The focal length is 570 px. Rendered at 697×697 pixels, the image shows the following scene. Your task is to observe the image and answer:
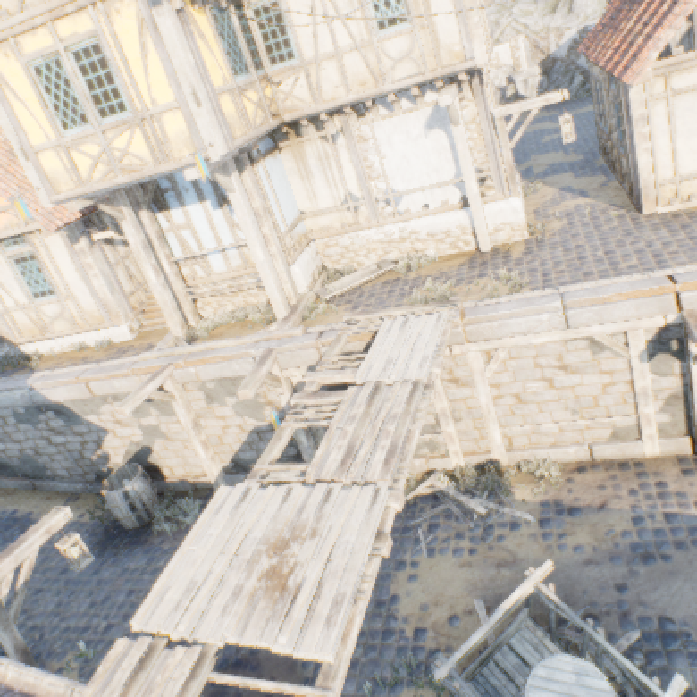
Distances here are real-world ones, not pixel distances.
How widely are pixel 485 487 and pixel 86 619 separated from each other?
809 cm

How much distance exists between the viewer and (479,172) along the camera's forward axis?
1237 centimetres

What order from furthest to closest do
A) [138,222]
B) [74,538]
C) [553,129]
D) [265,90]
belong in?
[553,129], [138,222], [265,90], [74,538]

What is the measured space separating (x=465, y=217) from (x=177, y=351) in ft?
23.3

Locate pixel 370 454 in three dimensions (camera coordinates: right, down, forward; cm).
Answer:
(31, 134, 774)

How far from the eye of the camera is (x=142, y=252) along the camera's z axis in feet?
41.0

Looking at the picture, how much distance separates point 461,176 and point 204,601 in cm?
977

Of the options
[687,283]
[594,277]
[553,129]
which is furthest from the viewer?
[553,129]

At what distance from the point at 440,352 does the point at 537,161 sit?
1150 centimetres

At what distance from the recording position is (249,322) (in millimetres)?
13504

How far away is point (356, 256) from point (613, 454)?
709 centimetres

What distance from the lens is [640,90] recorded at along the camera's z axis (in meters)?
10.6

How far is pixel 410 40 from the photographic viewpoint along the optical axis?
35.1 ft

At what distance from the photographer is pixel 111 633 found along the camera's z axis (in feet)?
37.6

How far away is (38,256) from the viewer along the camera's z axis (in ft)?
46.9

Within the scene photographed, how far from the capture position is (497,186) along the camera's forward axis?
40.7 ft

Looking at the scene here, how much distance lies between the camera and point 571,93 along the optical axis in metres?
25.0

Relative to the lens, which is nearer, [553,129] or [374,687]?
[374,687]

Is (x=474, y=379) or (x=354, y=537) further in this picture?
(x=474, y=379)

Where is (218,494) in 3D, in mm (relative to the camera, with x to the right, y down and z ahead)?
(-1696, 1859, 7934)

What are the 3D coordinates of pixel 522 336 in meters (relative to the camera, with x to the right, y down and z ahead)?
(3.09, -0.26, 10.07)

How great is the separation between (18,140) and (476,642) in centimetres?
1110

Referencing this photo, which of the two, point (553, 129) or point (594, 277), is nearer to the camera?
point (594, 277)
